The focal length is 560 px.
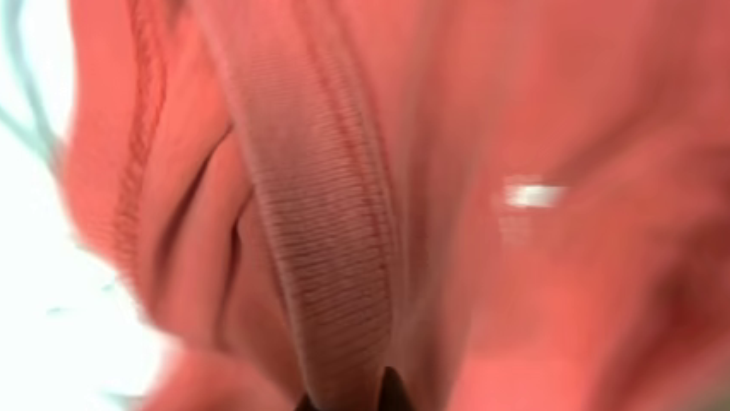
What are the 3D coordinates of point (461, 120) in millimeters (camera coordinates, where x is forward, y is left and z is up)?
(153, -27, 23)

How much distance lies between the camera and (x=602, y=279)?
19.0cm

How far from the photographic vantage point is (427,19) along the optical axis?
145mm

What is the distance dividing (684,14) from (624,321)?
104mm

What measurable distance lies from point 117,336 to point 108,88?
0.069 metres

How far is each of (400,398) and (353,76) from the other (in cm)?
8.7

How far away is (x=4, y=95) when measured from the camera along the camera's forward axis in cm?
13.6

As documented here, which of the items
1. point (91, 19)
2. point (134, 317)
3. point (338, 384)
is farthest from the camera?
point (134, 317)

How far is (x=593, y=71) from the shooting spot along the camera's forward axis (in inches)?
6.34

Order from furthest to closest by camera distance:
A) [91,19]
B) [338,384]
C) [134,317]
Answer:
[134,317] > [91,19] > [338,384]

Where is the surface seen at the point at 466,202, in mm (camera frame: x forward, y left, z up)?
(161, -29, 1)

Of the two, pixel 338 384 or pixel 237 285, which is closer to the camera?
pixel 338 384

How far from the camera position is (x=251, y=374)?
0.161 m

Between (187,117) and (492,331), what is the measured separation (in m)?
0.115

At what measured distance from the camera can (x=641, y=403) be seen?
0.213 metres

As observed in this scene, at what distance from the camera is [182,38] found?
0.135 m

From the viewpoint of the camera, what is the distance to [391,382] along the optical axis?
0.084 metres

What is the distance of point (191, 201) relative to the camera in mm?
146

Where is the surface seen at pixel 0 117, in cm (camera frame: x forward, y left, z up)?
(13.7, 9.1, 2.2)

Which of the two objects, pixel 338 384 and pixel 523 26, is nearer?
pixel 338 384

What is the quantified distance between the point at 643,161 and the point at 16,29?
18.4 cm

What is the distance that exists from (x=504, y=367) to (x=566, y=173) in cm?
6.8

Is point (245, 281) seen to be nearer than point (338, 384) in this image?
No
